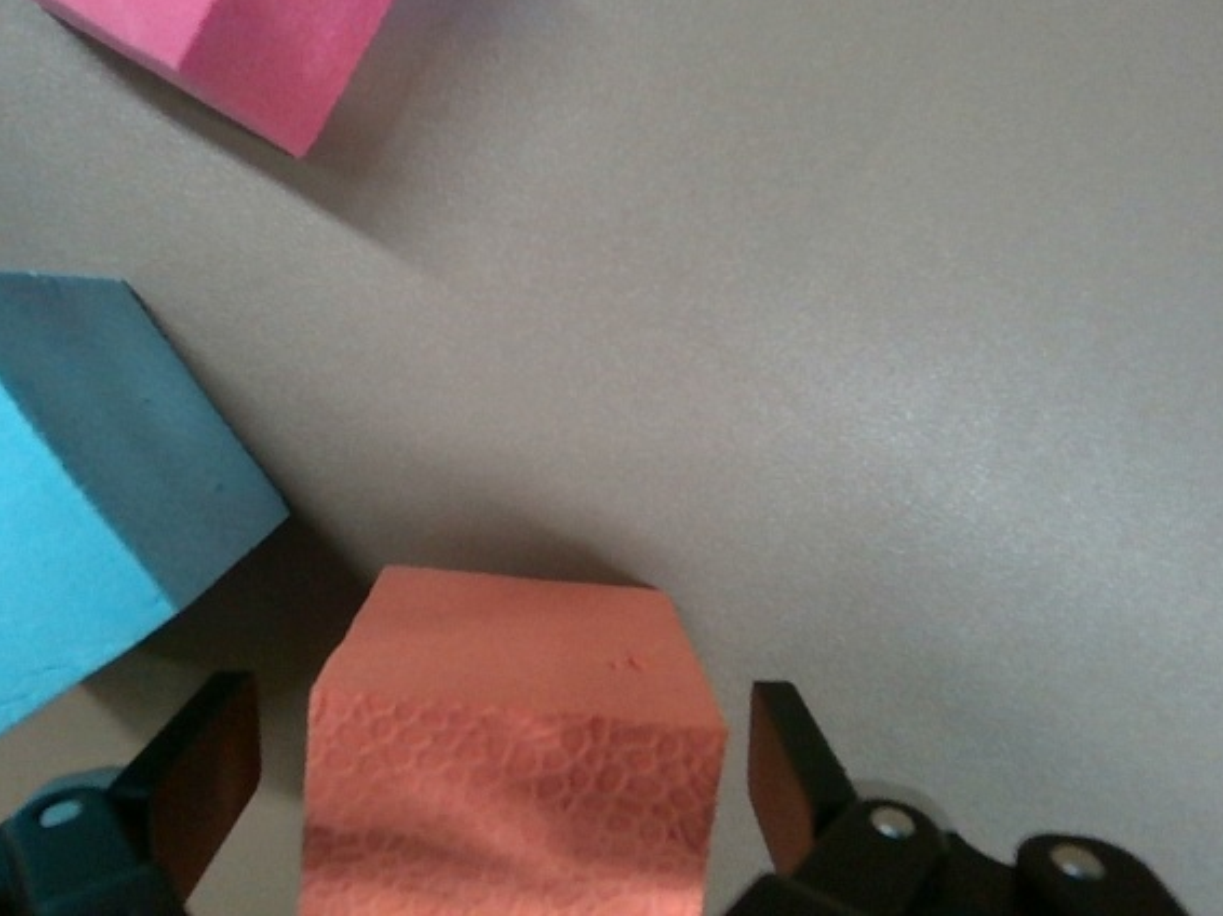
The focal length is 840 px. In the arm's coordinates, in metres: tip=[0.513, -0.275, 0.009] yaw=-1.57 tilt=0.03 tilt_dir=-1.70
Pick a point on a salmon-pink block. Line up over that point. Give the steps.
Salmon-pink block: at (515, 755)
Going straight down, the gripper lands at: (505, 723)
Gap right in the image ~ 0.003 m
Gap up in the image ~ 0.017 m (as if seen from straight overhead; perspective puts the point's pixel below the landing spot)
Image right, in the arm's axes = (cos(yaw), sin(yaw)) = (cos(-1.57), sin(-1.57)) = (0.001, -1.000)
Image up, in the arm's axes = (-sin(yaw), cos(yaw)) = (1.000, 0.001)
Move = gap right * image right + gap up * image up = 0.003 * (0.001, -1.000) + 0.017 * (1.000, 0.001) = (0.017, -0.003) m
New position = tip + move = (0.513, -0.275) + (0.017, -0.003) = (0.530, -0.278) m
Distance to move = sqrt(0.017**2 + (-0.003)**2) = 0.017 m
Already lined up (within 0.02 m)? 0.017 < 0.02, so yes
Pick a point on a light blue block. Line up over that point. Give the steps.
Light blue block: at (59, 489)
Going straight down, the gripper lands at: (505, 723)
Gap right in the image ~ -0.059 m
Gap up in the image ~ 0.056 m
Image right, in the arm's axes = (cos(yaw), sin(yaw)) = (cos(-1.57), sin(-1.57)) = (0.001, -1.000)
Image up, in the arm's axes = (-sin(yaw), cos(yaw)) = (1.000, 0.001)
Move = gap right * image right + gap up * image up = -0.059 * (0.001, -1.000) + 0.056 * (1.000, 0.001) = (0.056, 0.059) m
New position = tip + move = (0.513, -0.275) + (0.056, 0.059) = (0.569, -0.216) m
Distance to move = sqrt(0.056**2 + 0.059**2) = 0.081 m
Already lined up (within 0.02 m)? 0.081 >= 0.02, so no
